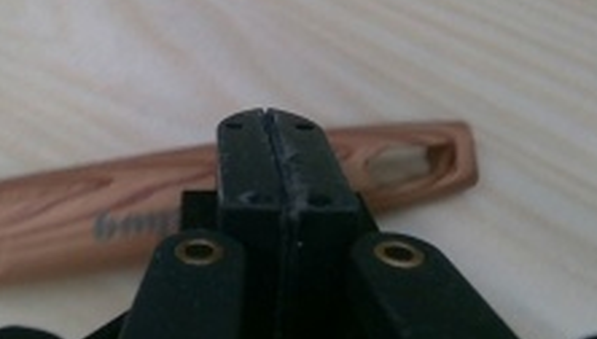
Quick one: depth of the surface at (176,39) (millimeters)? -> 157 mm
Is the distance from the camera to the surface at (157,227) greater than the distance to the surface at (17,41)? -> No
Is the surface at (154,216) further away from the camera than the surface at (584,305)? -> No
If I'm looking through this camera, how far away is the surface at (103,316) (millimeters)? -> 127 mm
